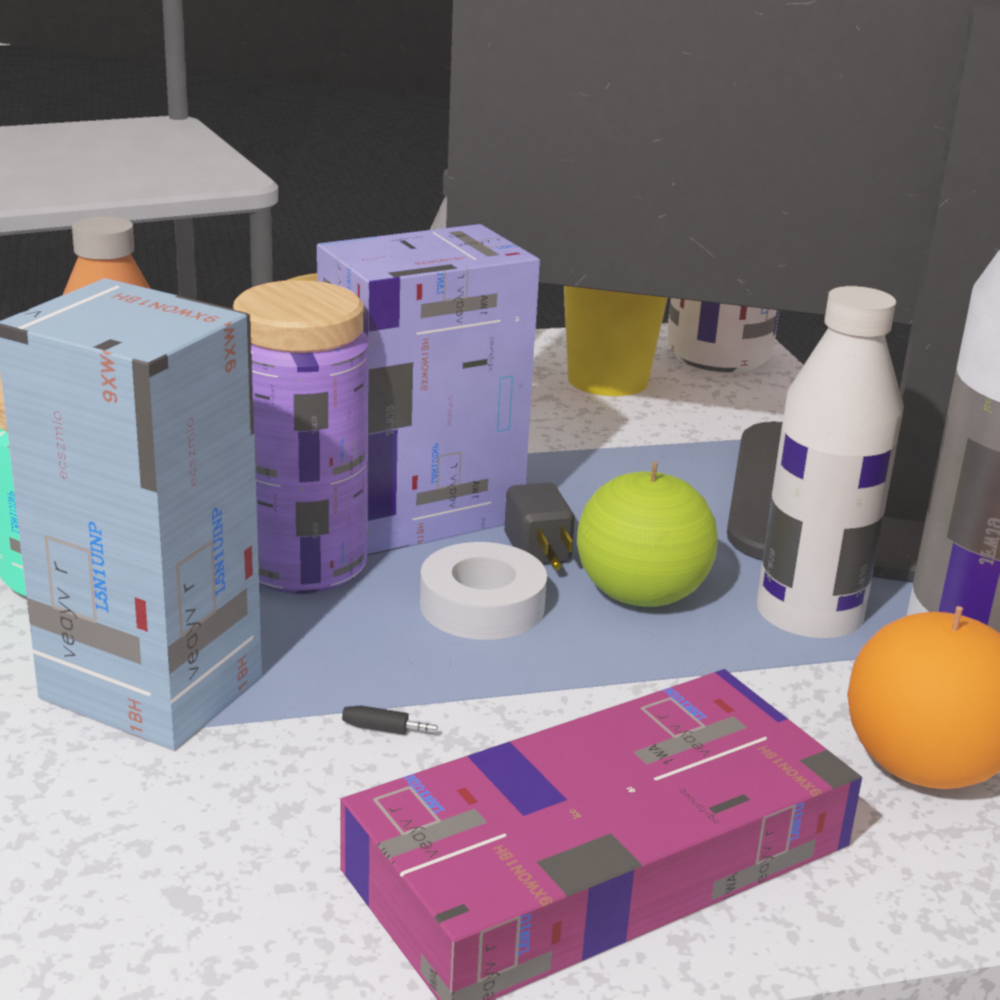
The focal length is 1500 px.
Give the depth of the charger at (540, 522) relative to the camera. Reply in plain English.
From the look of it, the charger at (540, 522) is 77.1 cm from the camera.
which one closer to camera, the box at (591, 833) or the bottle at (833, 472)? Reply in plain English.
From the camera's viewpoint, the closer of the box at (591, 833) and the bottle at (833, 472) is the box.
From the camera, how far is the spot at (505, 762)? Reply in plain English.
The scene depth at the spot at (505, 762) is 58.0 cm.
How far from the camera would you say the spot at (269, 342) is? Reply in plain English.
From the viewpoint of this photo, the spot at (269, 342) is 68.6 cm away.
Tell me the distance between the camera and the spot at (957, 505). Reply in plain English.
The depth of the spot at (957, 505) is 65.6 cm.
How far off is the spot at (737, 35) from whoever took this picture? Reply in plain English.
The spot at (737, 35) sits 76.0 cm from the camera.
